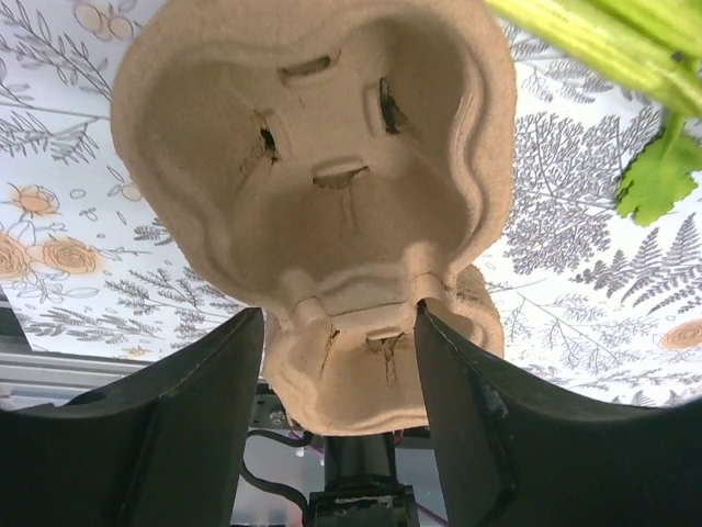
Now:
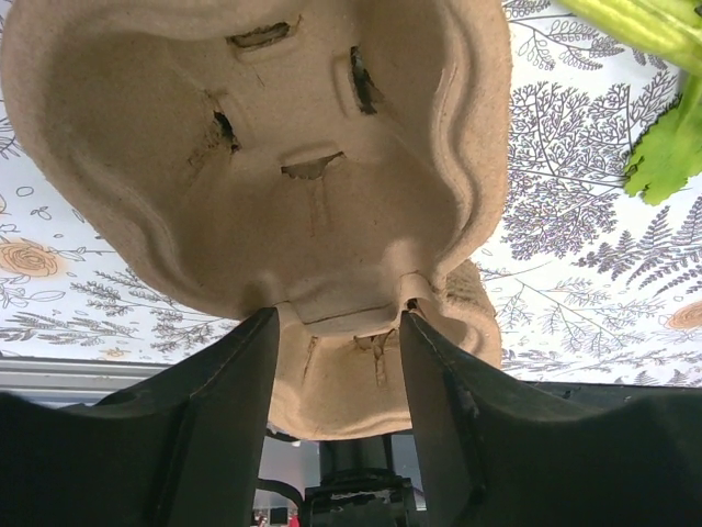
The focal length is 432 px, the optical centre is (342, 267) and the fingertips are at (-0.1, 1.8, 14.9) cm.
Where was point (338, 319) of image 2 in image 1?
[360, 312]
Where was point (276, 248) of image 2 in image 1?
[308, 247]
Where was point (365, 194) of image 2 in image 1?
[387, 203]
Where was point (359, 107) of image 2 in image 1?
[384, 127]
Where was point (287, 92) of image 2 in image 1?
[324, 114]
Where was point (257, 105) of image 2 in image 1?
[297, 124]
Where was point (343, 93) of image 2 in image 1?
[372, 116]
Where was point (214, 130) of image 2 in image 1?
[259, 144]
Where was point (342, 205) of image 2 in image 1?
[367, 212]
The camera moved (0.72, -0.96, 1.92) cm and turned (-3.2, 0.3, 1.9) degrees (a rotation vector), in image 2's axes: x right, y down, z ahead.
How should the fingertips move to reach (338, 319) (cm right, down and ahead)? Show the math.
Match in image 1: (360, 312)
Lens distortion: small
Without the rotation = (360, 312) rotated by (3.2, -0.3, -1.9) degrees = (359, 287)
Parallax in y = 287 - 319 = -32 px
Pixels from centre = 287 - 267 = 20 px
Depth = (focal length · move down - pixels from centre · move ahead) / parallax = (432 · (-0.96) - 20 · 1.92) / (-32) = (-414.72 - 38.4) / (-32) = -453.12 / (-32) = 14.2 cm
Right of the camera = (x - centre x) · depth / focal length = (338 - 342) · 14.2 / 432 = -0.1 cm
Down from the camera = (y - centre y) · depth / focal length = (319 - 267) · 14.2 / 432 = 1.7 cm
From the fingertips = (right, down, depth) - fingertips = (-0.1, 1.7, 14.2) - (-0.1, 1.8, 14.9) = (0.0, -0.1, -0.7) cm
Would closing now pinch that exact spot? yes
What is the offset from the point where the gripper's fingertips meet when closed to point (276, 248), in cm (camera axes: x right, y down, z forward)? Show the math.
Match in image 1: (308, 247)
Lens distortion: small
Without the rotation = (308, 247) rotated by (3.2, -0.3, -1.9) degrees = (305, 224)
Parallax in x = 305 - 276 = 29 px
Pixels from centre = 305 - 342 = -37 px
Depth = (focal length · move right - pixels from centre · move ahead) / parallax = (432 · 0.72 - (-37) · 1.92) / 29 = (311.04 - (-71.04)) / 29 = 382.08 / 29 = 13.2 cm
Right of the camera = (x - centre x) · depth / focal length = (276 - 342) · 13.2 / 432 = -2.0 cm
Down from the camera = (y - centre y) · depth / focal length = (248 - 267) · 13.2 / 432 = -0.6 cm
From the fingertips = (right, down, depth) - fingertips = (-2.0, -0.6, 13.2) - (-0.1, 1.8, 14.9) = (-1.9, -2.4, -1.7) cm
Would closing now pinch that exact spot? no
